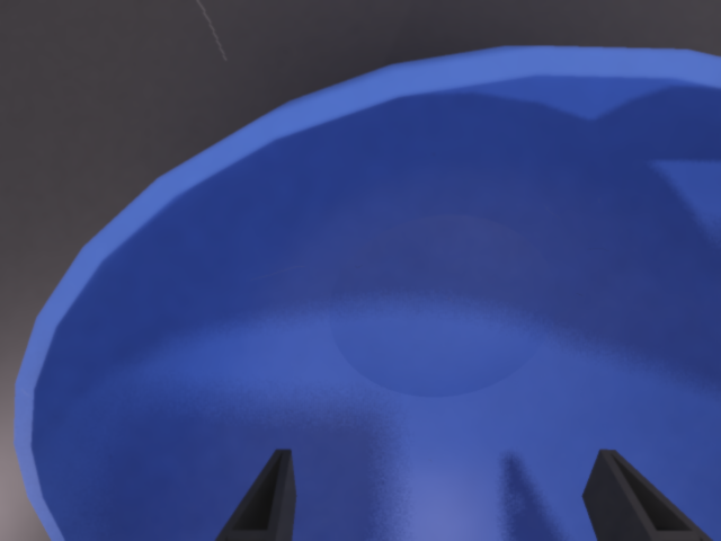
> Calculate the distance from pixel column 145, row 425 to the bowl near column 401, row 310. In millimetres, please. A rough figure will do.
82 millimeters.
> Find the distance between pixel column 644, row 273 and the camera. In millimetres, please. A rough figure will do.
143 millimeters.
> camera to pixel column 217, row 80 distance pls
In millimetres, please. A rough figure will do.
131 millimeters.
> Measure the straight-line distance from pixel column 677, row 269 to pixel column 217, row 80. In millimetres, please. A rough figure will do.
133 millimeters.
> Distance of the bowl near column 401, row 310 from the lens in millimetres? A rough figure will do.
165 millimeters.
> Does pixel column 145, row 425 lie beyond 280 millimeters of the camera? (yes/no)
No.
> What's farther from the viewpoint: pixel column 247, row 467 or pixel column 677, row 269?
Pixel column 247, row 467.
> Guess how far pixel column 272, row 335 is from the lens. In millimetres, please. A rough figure will do.
162 millimeters.
